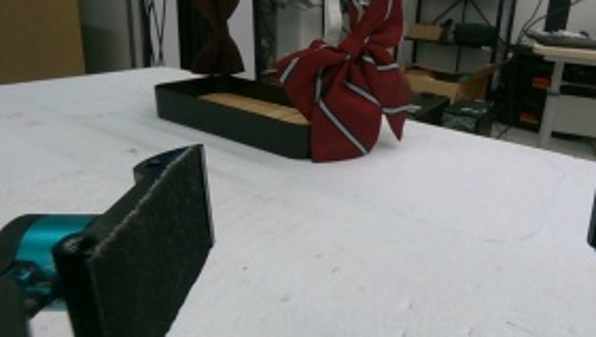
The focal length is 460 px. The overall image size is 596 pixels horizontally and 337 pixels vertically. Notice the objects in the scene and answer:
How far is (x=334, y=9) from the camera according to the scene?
36.2cm

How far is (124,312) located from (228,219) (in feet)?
0.706

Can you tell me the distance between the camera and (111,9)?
7.277 feet

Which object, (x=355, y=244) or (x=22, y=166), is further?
(x=22, y=166)

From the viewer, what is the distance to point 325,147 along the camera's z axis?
14.44 inches

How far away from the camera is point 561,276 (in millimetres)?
225

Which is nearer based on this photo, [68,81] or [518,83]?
[68,81]

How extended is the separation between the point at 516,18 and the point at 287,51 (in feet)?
5.152

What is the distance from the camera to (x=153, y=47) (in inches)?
58.86

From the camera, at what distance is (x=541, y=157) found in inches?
15.26

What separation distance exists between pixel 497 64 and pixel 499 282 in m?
2.703

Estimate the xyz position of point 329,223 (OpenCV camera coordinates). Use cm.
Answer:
(2.0, 3.3, 27.9)

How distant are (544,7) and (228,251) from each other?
10.153ft

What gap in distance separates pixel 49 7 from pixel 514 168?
2.039 m

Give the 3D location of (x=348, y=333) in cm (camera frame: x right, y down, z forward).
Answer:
(2.2, 6.8, 19.2)

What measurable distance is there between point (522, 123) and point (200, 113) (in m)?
2.707

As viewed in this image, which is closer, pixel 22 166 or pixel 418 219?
pixel 418 219

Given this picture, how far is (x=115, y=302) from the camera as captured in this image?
0.216 ft

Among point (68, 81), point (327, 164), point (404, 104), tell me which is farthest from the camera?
point (68, 81)

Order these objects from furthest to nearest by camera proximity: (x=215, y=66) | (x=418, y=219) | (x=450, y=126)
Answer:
(x=450, y=126)
(x=215, y=66)
(x=418, y=219)

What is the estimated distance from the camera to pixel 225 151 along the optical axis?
38.9 centimetres

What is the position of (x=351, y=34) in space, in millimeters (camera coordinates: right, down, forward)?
(42, -106, 359)

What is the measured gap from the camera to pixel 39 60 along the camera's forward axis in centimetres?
192.5
